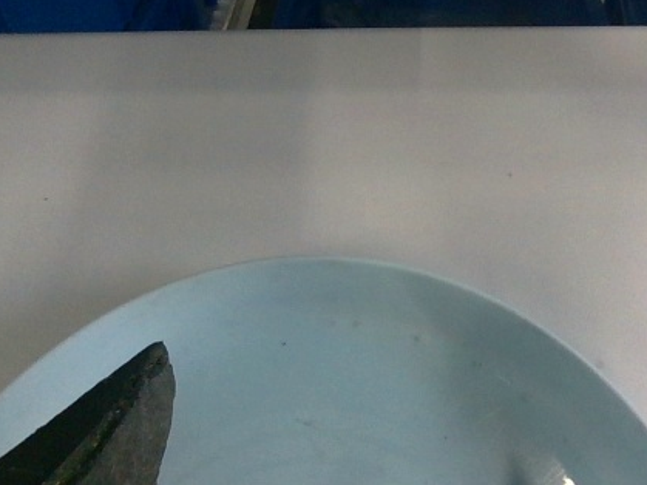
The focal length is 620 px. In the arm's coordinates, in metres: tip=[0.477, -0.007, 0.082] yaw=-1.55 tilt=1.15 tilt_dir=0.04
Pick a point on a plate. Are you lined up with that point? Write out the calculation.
Plate: at (380, 400)
Going straight down, the gripper lands at: (420, 467)
Error right in the image ≈ -0.010 m
Error up in the image ≈ 0.016 m
Image right, in the arm's axes = (cos(yaw), sin(yaw)) = (cos(-1.55), sin(-1.55)) = (0.021, -1.000)
Image up, in the arm's axes = (-sin(yaw), cos(yaw)) = (1.000, 0.021)
Move = error right × image right + error up × image up = -0.010 × (0.021, -1.000) + 0.016 × (1.000, 0.021) = (0.016, 0.010) m
Target = tip + move = (0.477, -0.007) + (0.016, 0.010) = (0.493, 0.003) m
Distance to move = √(0.016² + 0.010²) = 0.019 m
Lined up (within 0.02 m)? 0.019 < 0.02, so yes
